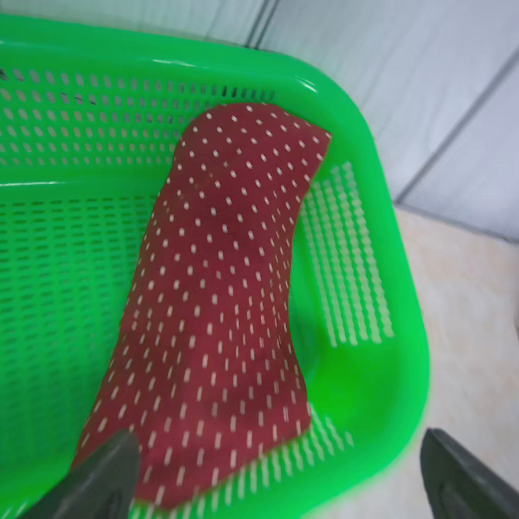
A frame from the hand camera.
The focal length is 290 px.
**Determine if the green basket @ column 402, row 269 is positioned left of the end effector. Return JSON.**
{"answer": false}

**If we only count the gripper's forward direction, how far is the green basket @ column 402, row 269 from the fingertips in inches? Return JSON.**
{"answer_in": 4.7}

